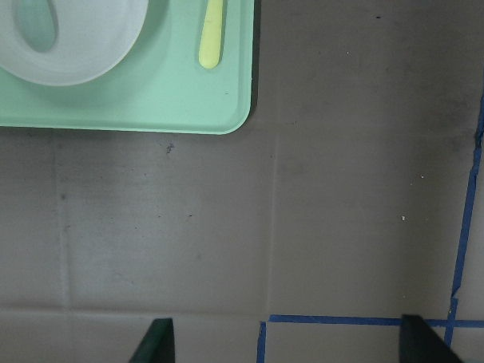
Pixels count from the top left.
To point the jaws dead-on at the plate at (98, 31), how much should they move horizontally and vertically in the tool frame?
18.3 centimetres left, 20.4 centimetres up

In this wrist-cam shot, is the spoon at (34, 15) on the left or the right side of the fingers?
left

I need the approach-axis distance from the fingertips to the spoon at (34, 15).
25.0 centimetres

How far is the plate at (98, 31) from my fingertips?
37.4 centimetres

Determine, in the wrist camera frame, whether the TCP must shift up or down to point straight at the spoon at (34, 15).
up

